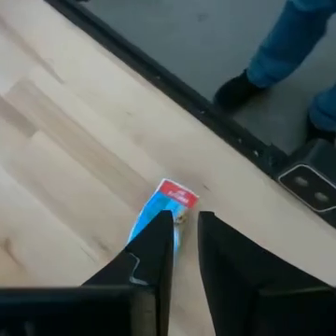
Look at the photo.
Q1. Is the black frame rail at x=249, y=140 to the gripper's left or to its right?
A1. Right, I think.

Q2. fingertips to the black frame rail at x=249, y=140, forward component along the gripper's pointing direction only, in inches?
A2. Something like 6.3in.

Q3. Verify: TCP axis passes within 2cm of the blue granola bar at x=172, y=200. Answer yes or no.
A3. No

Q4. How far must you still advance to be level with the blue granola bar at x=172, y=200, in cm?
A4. Looks like 11.3cm.

